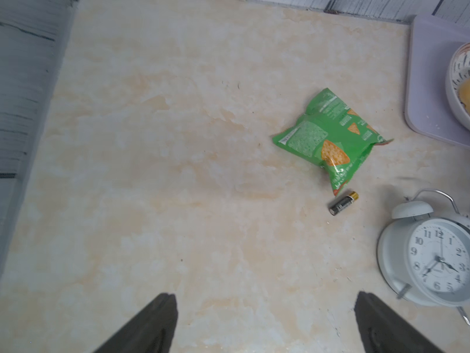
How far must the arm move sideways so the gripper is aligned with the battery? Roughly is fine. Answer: Roughly 5 inches to the right for the battery.
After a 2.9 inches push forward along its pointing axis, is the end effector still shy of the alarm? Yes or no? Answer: Yes
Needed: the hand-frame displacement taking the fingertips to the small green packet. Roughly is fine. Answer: Should be 4 inches to the right, 1 inch up and 8 inches forward.
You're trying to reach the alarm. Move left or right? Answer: Right, judging by the image.
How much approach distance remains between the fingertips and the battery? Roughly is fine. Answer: Still 8 inches.
